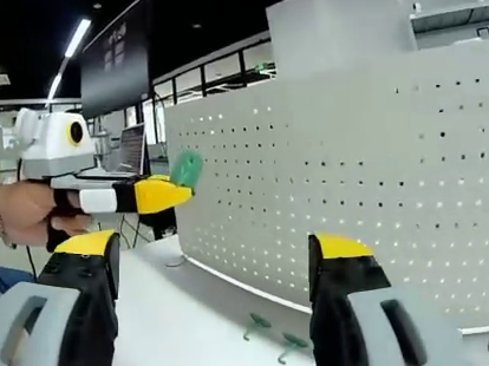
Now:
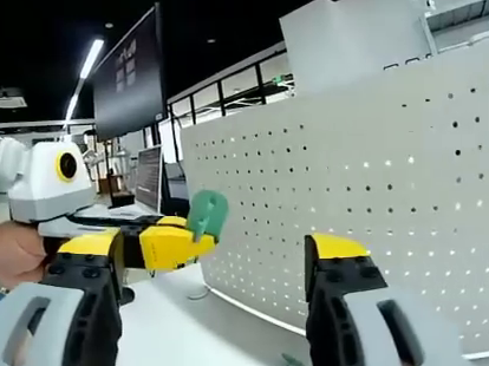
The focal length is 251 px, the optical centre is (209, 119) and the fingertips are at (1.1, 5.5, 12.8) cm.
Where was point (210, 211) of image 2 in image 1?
[189, 168]
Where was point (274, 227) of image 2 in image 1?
[255, 197]
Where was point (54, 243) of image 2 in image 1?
[63, 194]
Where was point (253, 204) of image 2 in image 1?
[236, 176]
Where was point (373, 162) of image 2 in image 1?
[353, 139]
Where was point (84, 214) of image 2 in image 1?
[87, 173]
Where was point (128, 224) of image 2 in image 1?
[124, 179]
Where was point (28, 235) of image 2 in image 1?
[40, 189]
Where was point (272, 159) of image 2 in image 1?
[254, 136]
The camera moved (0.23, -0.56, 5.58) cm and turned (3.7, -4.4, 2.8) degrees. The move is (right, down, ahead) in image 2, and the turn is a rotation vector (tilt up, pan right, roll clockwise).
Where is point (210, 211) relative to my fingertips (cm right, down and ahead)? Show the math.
Same point in image 1: (189, 168)
Lens distortion: too large to triangulate
Depth by eye: about 16.4 cm
Right of the camera: about 0.1 cm
Down from the camera: about 6.3 cm
Offset = (right, down, depth) - fingertips = (0.1, 6.3, 16.4) - (1.1, 5.5, 12.8) = (-1.0, 0.8, 3.6) cm
Between the fingers? no
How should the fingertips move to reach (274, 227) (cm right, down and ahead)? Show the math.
Same point in image 1: (255, 197)
Lens distortion: too large to triangulate
Depth by eye: about 32.6 cm
Right of the camera: about 9.3 cm
Down from the camera: about 15.5 cm
Offset = (right, down, depth) - fingertips = (9.3, 15.5, 32.6) - (1.1, 5.5, 12.8) = (8.2, 10.0, 19.8) cm
Between the fingers? no
